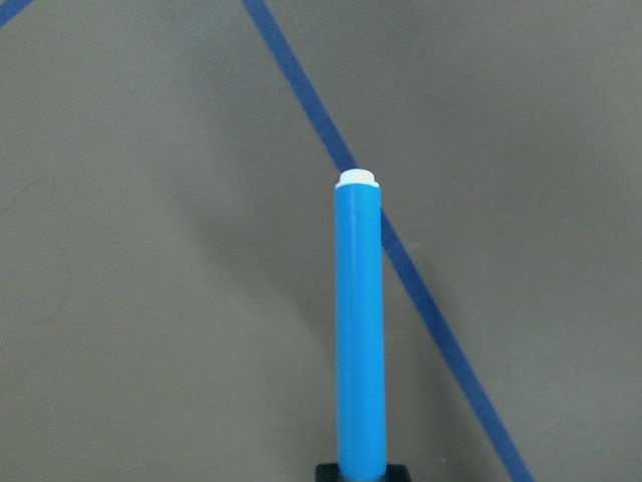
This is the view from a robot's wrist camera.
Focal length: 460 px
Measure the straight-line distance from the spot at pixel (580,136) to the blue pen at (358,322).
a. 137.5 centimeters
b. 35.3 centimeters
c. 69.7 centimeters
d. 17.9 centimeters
d.
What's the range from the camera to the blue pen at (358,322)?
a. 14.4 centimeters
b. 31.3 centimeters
a.
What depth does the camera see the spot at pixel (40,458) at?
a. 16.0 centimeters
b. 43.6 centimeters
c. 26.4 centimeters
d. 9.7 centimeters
c.
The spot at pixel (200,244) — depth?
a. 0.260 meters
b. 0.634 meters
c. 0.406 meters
a.
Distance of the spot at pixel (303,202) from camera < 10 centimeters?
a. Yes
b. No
b.
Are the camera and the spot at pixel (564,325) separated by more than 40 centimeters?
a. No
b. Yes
a.
